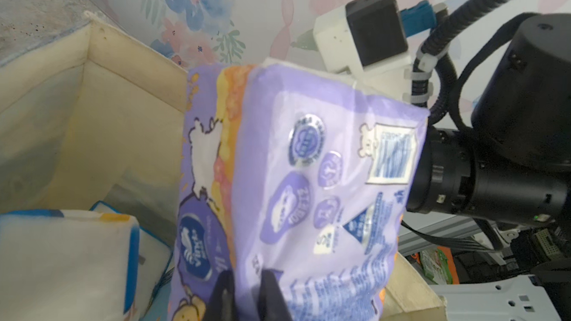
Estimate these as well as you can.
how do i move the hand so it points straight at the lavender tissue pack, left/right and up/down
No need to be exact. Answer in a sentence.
Move 0.02 m to the right and 0.04 m up.
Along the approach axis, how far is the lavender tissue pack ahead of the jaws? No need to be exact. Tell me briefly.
About 0.01 m along the axis.
